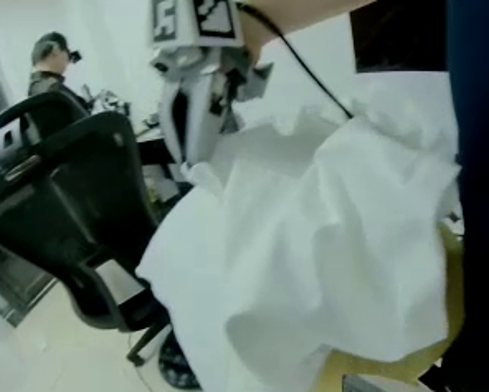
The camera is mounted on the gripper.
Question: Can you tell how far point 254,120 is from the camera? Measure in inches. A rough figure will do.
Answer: 62 inches

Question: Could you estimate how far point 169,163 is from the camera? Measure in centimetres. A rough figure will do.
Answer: 144 centimetres

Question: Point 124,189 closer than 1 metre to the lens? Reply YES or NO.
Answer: YES

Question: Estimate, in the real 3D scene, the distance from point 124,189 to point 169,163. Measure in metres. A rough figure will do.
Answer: 0.75 metres

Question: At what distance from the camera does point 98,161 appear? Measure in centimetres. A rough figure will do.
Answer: 63 centimetres

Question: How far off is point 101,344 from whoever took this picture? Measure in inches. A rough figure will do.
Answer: 52 inches

